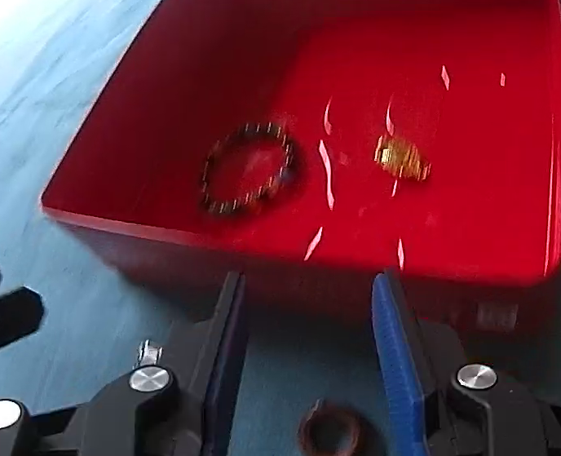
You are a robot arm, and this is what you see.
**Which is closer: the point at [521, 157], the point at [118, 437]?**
the point at [118, 437]

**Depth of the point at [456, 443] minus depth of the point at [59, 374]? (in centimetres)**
-20.4cm

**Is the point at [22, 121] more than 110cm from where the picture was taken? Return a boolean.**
false

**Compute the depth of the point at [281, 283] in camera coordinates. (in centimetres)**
20.2cm

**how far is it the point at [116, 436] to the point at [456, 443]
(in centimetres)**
5.2cm

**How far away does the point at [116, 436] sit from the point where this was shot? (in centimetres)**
6.9cm

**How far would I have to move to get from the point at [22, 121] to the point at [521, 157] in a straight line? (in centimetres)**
43.0cm

